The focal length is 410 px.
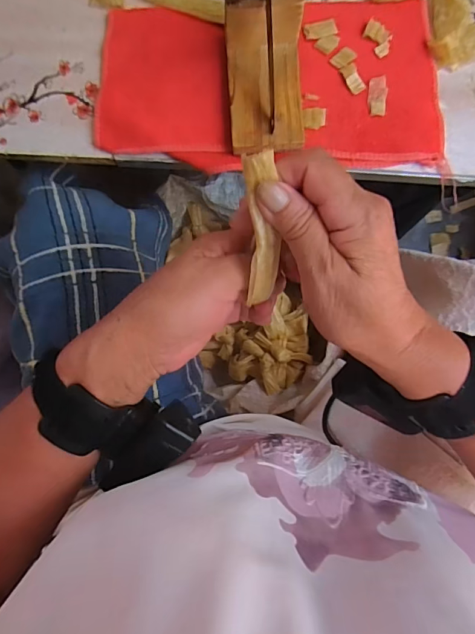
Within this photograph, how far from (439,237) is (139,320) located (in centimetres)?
79.2

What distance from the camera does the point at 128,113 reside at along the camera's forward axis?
0.351 metres

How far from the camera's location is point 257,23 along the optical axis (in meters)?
0.315

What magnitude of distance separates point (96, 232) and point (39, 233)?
0.156 feet

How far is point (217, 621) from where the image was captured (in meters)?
0.153

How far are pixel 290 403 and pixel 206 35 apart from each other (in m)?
0.381

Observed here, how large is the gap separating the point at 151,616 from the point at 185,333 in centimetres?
13.1

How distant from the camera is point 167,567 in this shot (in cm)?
17.3

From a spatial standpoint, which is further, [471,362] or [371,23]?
[371,23]

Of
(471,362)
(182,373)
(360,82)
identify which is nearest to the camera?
(471,362)

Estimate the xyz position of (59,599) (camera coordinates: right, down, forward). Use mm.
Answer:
(-72, 114, 164)

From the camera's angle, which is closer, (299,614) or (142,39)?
(299,614)

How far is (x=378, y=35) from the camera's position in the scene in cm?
35.1

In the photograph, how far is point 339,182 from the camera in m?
0.198

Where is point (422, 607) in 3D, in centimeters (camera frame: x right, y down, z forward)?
(7.9, 12.4, 17.3)

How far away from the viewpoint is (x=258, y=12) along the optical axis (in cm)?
30.8

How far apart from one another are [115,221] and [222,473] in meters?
0.254

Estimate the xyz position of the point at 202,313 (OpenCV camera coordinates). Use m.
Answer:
(-0.020, -0.002, 0.230)

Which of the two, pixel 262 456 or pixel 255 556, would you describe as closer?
pixel 255 556

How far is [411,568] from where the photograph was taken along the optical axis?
0.193 m

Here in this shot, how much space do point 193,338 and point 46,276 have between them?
18.5 cm

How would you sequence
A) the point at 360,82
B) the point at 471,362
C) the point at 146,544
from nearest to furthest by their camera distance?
the point at 146,544, the point at 471,362, the point at 360,82

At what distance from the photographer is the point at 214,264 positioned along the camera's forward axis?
0.236 meters
